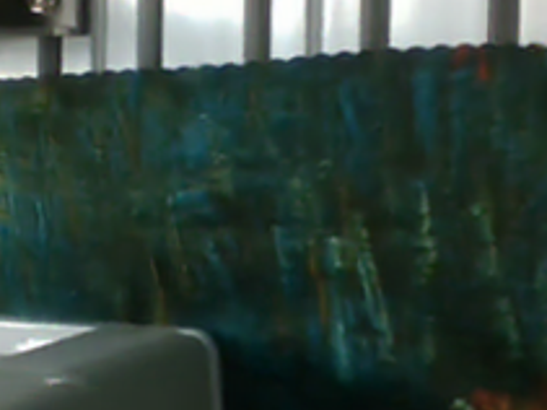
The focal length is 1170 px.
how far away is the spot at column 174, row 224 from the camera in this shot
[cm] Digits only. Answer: 40.5
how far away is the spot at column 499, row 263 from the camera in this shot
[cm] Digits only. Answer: 37.1
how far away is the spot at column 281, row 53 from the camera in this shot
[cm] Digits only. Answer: 39.3
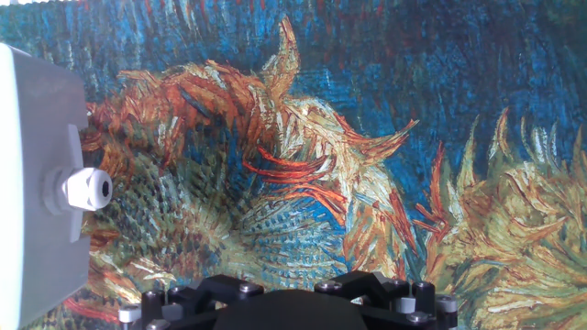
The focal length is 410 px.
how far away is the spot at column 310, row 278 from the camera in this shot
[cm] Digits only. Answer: 42.5
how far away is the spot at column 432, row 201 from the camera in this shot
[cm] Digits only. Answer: 42.8
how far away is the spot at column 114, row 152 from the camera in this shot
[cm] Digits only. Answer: 42.3
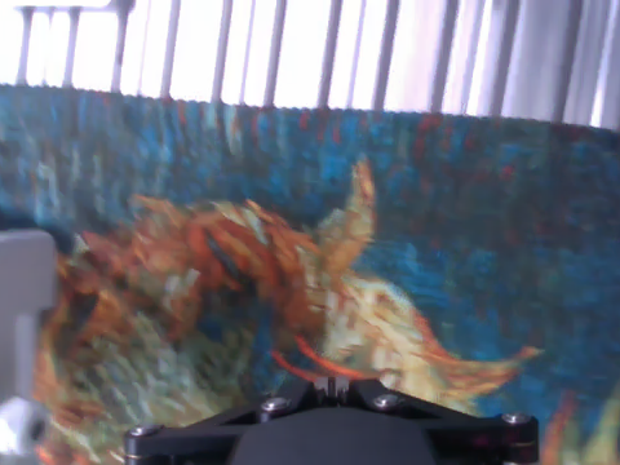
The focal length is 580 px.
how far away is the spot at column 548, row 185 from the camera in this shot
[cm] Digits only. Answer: 38.2
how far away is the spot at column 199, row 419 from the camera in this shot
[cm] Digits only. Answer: 44.1
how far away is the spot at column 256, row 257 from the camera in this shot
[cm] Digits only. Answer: 42.9
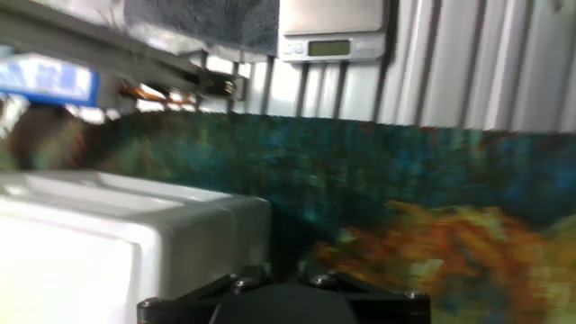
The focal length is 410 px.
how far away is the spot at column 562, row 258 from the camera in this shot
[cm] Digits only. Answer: 36.0
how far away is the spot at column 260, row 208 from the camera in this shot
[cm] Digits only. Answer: 40.4
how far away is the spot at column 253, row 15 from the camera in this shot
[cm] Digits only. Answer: 42.9
